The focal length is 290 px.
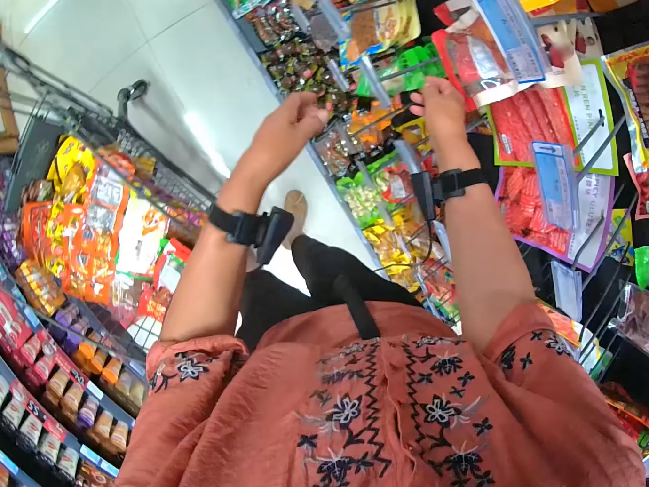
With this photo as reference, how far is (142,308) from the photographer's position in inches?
25.36

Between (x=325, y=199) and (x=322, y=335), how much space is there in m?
0.870

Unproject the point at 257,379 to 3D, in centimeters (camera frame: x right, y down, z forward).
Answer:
(-6.4, 12.6, 24.3)

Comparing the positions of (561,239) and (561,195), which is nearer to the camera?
(561,195)

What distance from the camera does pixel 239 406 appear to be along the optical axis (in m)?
0.204

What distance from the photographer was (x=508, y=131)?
402 millimetres

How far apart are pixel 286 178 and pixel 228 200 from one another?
91.3 centimetres

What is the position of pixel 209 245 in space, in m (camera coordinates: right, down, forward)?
(-0.124, 0.002, 0.297)

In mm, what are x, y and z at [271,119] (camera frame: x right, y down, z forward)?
(-67, -152, 331)

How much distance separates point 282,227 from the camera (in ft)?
1.158

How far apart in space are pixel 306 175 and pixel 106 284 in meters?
0.865

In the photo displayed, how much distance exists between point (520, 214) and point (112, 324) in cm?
96.1

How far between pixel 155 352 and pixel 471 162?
0.436 metres

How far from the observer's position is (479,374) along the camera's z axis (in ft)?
0.659

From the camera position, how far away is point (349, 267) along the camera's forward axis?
0.777 meters

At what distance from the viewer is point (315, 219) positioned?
48.47 inches

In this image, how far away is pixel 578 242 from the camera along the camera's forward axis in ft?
0.997

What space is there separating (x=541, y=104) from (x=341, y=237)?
94.8cm

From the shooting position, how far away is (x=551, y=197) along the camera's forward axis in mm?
200
